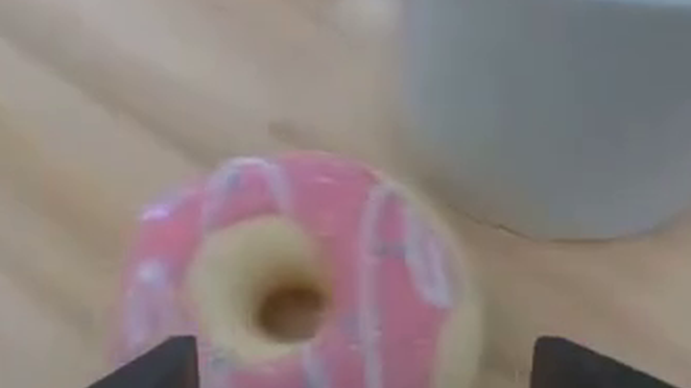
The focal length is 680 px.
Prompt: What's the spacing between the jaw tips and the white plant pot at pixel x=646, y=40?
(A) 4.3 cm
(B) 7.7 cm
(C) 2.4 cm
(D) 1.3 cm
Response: B

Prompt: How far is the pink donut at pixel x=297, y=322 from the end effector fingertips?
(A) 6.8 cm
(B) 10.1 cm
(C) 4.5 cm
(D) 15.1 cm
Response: C

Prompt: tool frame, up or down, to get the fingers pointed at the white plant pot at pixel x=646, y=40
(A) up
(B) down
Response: A

